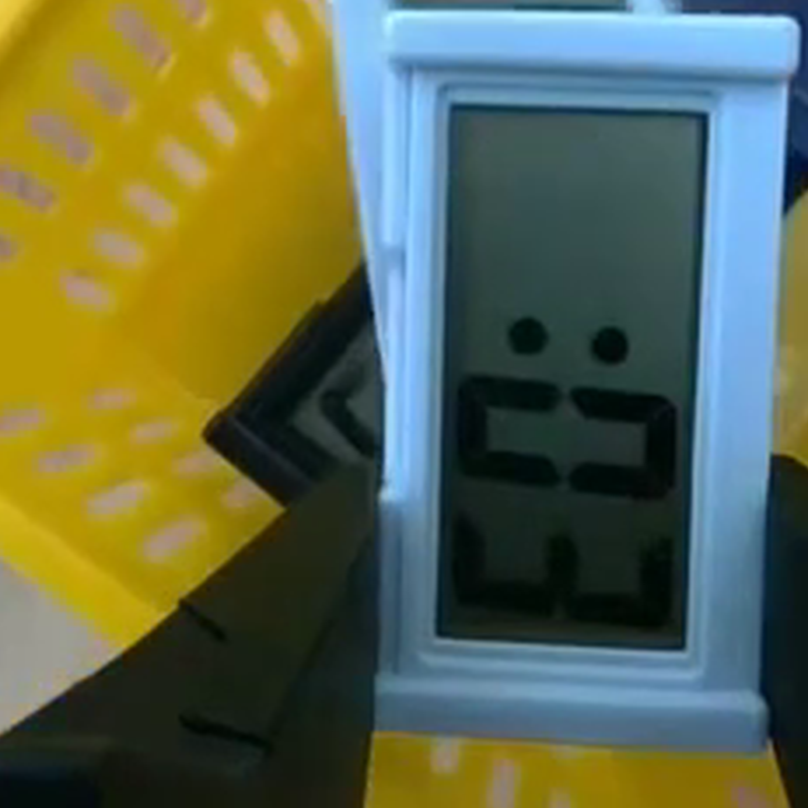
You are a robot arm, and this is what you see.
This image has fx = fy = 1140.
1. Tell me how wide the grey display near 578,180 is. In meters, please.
approx. 0.020m
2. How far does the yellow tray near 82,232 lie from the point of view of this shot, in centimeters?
approx. 12.7cm
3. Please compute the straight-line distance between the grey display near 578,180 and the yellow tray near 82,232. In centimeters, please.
approx. 6.4cm
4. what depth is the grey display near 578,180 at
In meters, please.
approx. 0.089m
